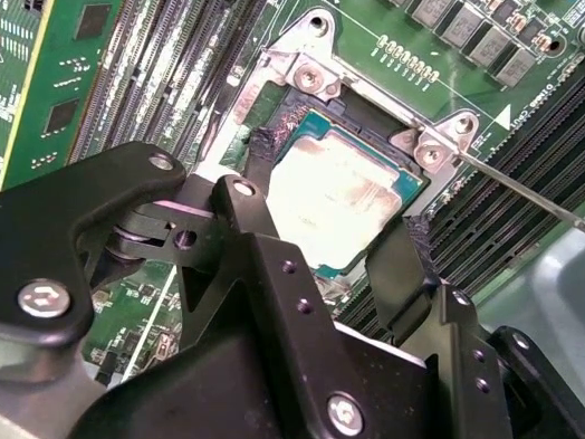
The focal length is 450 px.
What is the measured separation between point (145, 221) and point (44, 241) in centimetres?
3.2

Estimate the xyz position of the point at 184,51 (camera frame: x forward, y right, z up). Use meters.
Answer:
(0.131, -0.032, 0.049)

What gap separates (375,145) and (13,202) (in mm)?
104

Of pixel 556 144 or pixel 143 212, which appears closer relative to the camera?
pixel 143 212

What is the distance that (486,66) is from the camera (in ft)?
0.411

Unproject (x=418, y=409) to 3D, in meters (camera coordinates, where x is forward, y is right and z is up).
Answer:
(0.079, 0.023, -0.035)

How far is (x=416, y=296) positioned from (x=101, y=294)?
5.42 inches

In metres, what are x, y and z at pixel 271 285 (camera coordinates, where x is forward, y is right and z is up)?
(0.078, -0.004, -0.012)

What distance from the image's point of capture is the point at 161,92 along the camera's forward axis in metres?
0.137

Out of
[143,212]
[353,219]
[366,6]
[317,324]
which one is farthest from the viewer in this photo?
[353,219]

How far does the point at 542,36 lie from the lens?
127 millimetres

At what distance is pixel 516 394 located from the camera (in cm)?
10.5

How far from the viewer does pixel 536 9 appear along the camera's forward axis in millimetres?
123

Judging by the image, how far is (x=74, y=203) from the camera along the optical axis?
80mm

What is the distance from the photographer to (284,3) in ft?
0.408

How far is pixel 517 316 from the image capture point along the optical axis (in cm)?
16.9

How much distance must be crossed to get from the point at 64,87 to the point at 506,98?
5.08 inches

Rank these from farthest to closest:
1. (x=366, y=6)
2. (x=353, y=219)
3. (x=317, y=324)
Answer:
1. (x=353, y=219)
2. (x=366, y=6)
3. (x=317, y=324)

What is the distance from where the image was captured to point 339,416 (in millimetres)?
61

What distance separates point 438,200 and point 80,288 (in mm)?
127

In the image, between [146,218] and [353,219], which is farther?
[353,219]

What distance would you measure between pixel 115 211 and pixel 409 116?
91mm

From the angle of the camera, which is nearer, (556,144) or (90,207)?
(90,207)
